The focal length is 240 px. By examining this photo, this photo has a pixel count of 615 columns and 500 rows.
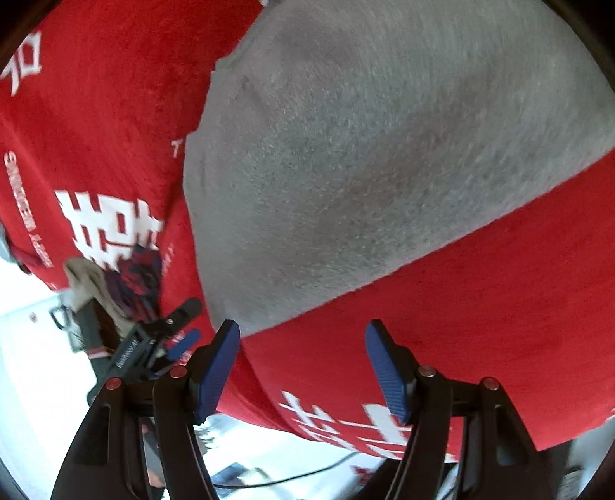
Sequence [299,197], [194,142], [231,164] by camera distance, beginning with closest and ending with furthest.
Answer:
1. [299,197]
2. [231,164]
3. [194,142]

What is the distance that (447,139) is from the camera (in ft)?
0.220

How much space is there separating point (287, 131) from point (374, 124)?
54 mm

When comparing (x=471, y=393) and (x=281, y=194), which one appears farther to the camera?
(x=281, y=194)

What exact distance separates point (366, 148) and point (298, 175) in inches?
1.64

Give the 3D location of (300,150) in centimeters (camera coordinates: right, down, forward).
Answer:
(-0.3, -5.1, 11.6)

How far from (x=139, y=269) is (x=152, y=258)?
51 millimetres

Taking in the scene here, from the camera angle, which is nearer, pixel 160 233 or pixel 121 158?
pixel 121 158

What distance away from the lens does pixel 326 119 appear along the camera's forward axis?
4.01 inches

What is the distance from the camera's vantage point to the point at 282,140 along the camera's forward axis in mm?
124

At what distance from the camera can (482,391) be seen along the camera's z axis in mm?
58

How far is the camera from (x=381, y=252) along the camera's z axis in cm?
10.1

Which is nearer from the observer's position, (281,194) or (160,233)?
(281,194)

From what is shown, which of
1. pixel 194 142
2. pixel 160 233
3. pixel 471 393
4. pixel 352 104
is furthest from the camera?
pixel 160 233

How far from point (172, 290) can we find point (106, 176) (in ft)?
0.845

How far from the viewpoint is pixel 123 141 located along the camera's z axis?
0.217 metres

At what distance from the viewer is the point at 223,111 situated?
0.599 feet

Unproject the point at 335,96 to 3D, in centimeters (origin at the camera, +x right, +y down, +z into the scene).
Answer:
(1.3, -7.3, 9.6)

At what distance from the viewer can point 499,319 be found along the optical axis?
0.074 metres

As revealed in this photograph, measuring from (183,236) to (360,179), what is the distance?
0.352 meters

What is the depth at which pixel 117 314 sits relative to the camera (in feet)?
1.625

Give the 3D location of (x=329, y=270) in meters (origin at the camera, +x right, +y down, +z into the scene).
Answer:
(0.011, 0.011, 0.125)

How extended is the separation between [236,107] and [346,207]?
0.455 feet
